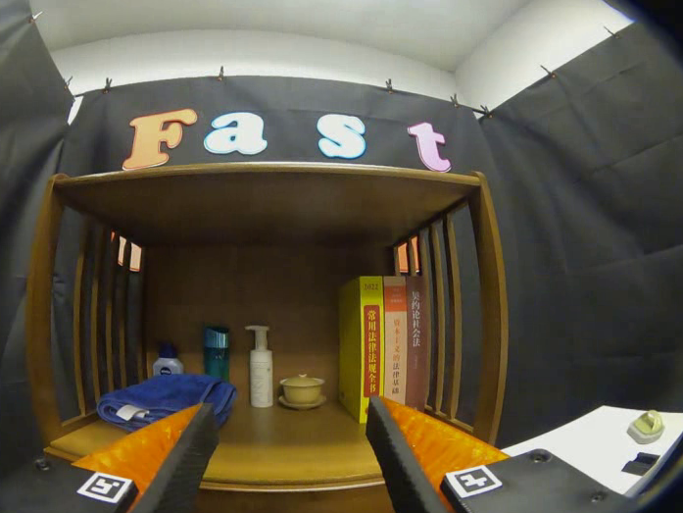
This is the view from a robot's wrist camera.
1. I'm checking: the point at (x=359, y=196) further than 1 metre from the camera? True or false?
false
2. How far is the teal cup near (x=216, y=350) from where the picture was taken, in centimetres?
Around 55.6 centimetres.
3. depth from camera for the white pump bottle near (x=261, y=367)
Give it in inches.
I'd say 22.5 inches.
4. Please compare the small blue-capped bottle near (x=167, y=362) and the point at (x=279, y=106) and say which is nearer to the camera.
The closer one is the small blue-capped bottle near (x=167, y=362).
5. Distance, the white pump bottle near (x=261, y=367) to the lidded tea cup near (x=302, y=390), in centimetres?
Straight line: 9.9 centimetres.
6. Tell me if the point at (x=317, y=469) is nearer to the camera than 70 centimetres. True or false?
true
